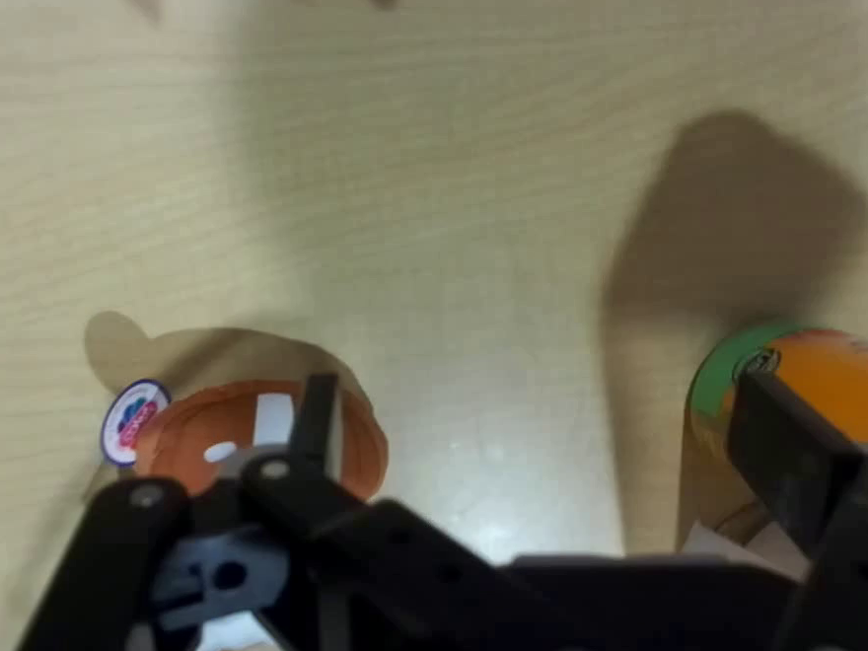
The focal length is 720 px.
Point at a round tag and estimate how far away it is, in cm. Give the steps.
Position in the image: (135, 421)
Endpoints: (107, 459), (154, 379)
Apparent span = sqrt((154 - 107)^2 + (459 - 379)^2) = 93 px
Physical span: about 3.7 cm
Depth = focal length * physical span / apparent span = 720 * 3.7 / 93 = 28.6 cm
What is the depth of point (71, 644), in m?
0.080
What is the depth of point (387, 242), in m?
0.340
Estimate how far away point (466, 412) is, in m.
0.362
